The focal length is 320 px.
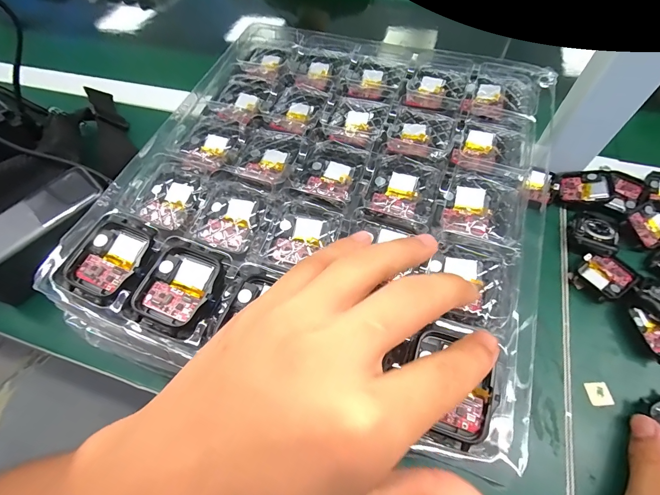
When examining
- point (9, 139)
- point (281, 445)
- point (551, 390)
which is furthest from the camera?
point (9, 139)

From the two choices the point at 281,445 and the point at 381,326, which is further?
the point at 381,326

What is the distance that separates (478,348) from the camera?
0.440 feet

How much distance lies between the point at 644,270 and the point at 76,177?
0.524 meters

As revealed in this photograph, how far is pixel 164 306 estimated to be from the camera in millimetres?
174

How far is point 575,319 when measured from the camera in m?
0.262

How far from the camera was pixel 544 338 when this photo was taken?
252 mm

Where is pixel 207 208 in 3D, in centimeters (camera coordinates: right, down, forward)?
(-8.3, -2.7, 21.7)

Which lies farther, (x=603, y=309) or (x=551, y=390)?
(x=603, y=309)

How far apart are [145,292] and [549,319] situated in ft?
0.964

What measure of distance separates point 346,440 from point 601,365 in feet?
0.852

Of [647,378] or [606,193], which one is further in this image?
[606,193]

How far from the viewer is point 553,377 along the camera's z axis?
9.42 inches

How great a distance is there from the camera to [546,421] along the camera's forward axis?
227mm

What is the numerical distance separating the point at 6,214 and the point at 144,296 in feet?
0.741

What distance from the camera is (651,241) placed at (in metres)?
0.280

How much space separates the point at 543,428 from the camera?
223 mm

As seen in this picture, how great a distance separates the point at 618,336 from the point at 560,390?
0.069 metres

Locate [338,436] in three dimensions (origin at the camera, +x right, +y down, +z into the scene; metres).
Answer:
(0.002, 0.051, 0.086)

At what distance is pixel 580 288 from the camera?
0.891 ft

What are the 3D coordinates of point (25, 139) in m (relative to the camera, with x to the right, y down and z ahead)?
(-0.333, -0.119, 0.350)

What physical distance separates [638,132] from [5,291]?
4.262ft

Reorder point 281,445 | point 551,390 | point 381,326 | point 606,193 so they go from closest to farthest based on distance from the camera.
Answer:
point 281,445
point 381,326
point 551,390
point 606,193
